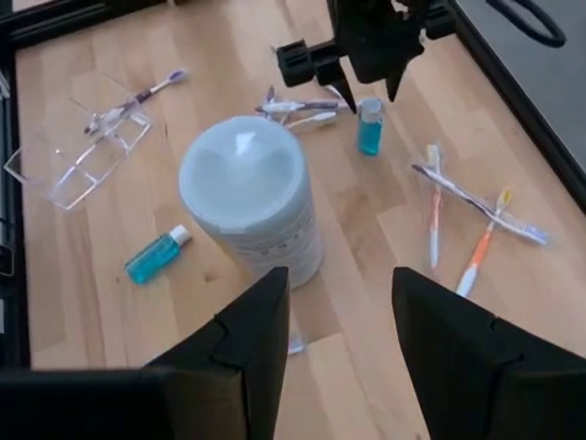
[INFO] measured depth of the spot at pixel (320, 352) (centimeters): 45.7
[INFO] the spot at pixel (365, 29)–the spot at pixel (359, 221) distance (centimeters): 23.6
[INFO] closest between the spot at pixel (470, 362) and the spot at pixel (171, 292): spot at pixel (470, 362)
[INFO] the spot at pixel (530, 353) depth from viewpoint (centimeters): 6.1
